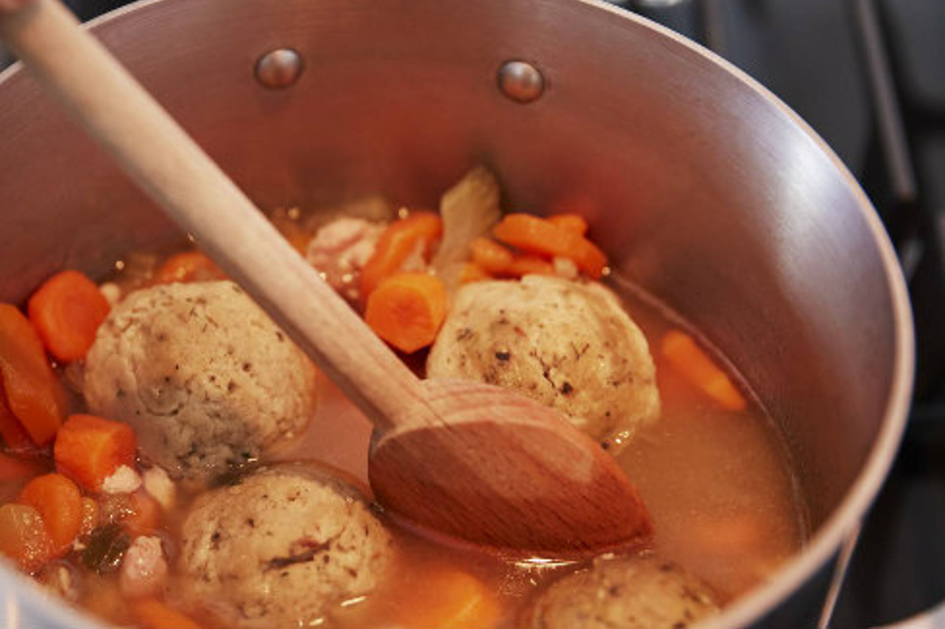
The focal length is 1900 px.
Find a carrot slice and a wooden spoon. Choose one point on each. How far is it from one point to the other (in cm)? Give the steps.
Carrot slice: at (26, 374), depth ≈ 47.8 cm
Wooden spoon: at (415, 420), depth ≈ 42.0 cm
Difference in the image plane ≈ 9.3 cm
Depth difference = 47.8 - 42.0 = 5.8 cm
Total distance = sqrt(difference in the image plane^2 + depth difference^2) = sqrt(9.3^2 + 5.8^2) = 11.0 cm
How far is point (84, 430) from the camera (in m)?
0.46
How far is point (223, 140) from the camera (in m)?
0.52
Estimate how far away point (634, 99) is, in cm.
48.3
